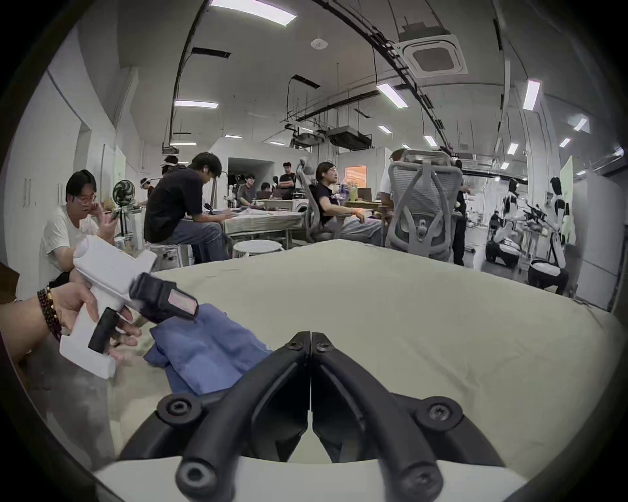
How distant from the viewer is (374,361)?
0.821 feet

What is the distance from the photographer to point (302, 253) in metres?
0.863

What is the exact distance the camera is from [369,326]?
0.341m

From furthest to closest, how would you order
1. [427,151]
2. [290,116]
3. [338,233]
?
[290,116] → [338,233] → [427,151]

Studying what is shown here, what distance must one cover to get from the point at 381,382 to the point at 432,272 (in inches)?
22.81

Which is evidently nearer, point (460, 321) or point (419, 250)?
point (460, 321)

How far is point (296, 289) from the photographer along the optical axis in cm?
49.7

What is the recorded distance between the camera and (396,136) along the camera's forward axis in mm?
5721

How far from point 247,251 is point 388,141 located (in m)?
7.311

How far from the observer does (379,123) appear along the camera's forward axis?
5699mm

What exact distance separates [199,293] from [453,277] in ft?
2.816

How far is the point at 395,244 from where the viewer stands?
46.74 inches

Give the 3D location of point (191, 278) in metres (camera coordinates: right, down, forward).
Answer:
(-0.398, 0.090, 0.515)

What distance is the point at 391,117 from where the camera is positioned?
528.5 cm

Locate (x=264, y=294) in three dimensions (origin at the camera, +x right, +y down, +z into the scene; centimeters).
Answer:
(-12.8, 11.1, 45.6)

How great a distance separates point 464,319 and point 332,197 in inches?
54.88

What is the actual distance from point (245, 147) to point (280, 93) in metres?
2.288

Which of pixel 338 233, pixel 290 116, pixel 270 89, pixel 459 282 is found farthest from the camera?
pixel 290 116

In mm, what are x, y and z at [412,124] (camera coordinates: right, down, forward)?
(3546, -4571, 5070)

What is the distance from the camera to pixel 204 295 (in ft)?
1.382

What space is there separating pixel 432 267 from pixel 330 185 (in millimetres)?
1224

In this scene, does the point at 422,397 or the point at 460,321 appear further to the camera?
the point at 460,321
